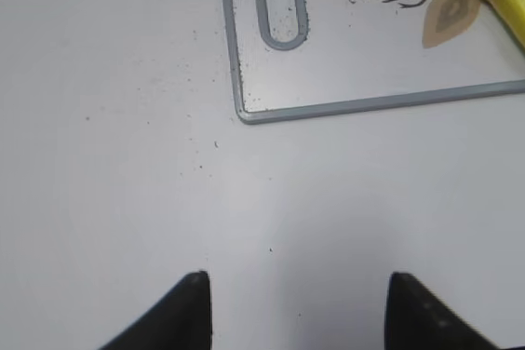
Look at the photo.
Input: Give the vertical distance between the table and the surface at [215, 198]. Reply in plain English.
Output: Its height is 0.0 cm.
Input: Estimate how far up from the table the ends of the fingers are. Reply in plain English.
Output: The drop is 24.3 cm.
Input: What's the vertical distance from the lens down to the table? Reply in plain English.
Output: The camera is at 36.6 cm.
